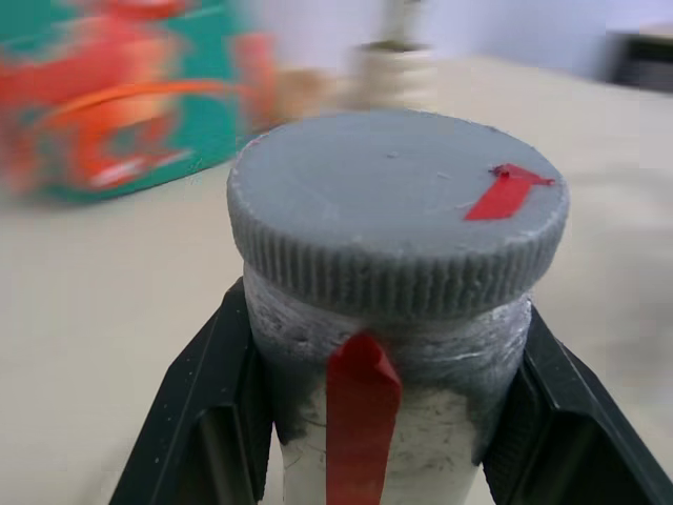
Operator: Checking: how far is the spot at pixel <142, 52> from the spot at pixel <223, 356>, in metres?
Robot: 0.368 metres
Operator: Tell me how far into the scene the spot at pixel <157, 170> sits, measured from the camera. (Unit: metres)
Robot: 0.367 metres
Operator: What is the distance between the camera and the spot at pixel <528, 468>, in metres?
Robot: 0.062 metres
